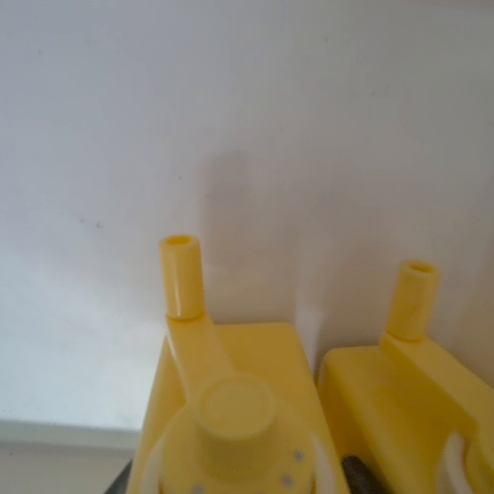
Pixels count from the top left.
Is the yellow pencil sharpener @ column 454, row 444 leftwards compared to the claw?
no
